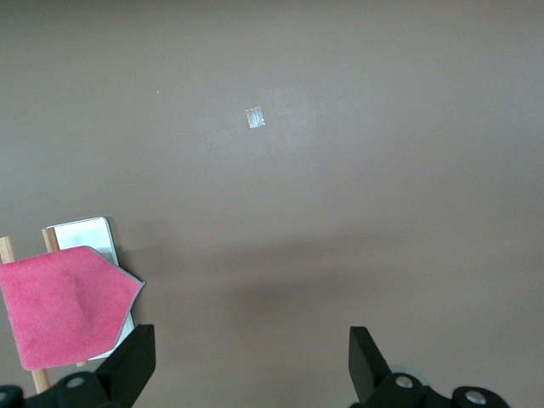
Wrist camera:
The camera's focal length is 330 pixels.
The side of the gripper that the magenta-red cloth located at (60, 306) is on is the left.
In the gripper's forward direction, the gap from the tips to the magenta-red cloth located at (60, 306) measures 27.5 cm.
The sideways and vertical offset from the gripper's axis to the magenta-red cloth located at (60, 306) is 28.3 cm to the left and 9.7 cm down.
